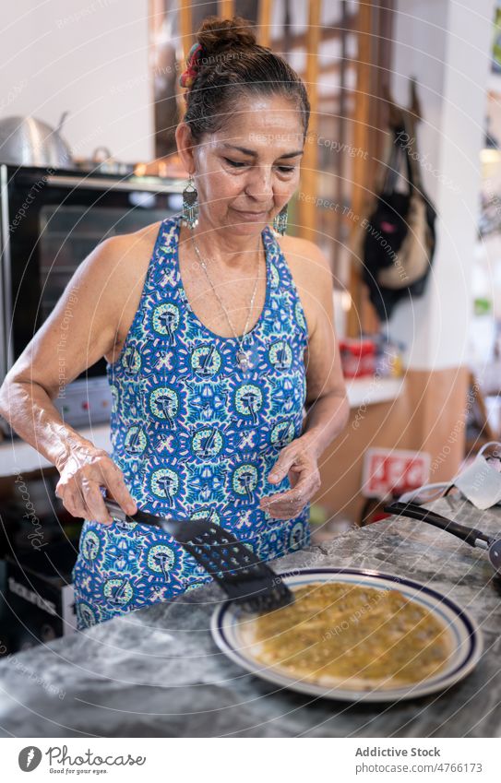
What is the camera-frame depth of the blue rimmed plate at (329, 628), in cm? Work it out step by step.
Opposite edges: (209, 626), (482, 645)
Physical size across the view ≈ 17.8 cm
Size in the image = √((482 - 209)² + (645 - 626)²) = 274 px
Focal length ≈ 700 px
Depth = focal length × physical size / size in the image = 700 × 17.8 / 274 = 45.5 cm
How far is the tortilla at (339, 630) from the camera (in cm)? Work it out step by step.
Opposite edges: (253, 625), (449, 651)
Physical size across the view ≈ 13.3 cm
Size in the image = √((449 - 253)² + (651 - 625)²) = 198 px
Depth = focal length × physical size / size in the image = 700 × 13.3 / 198 = 47.0 cm
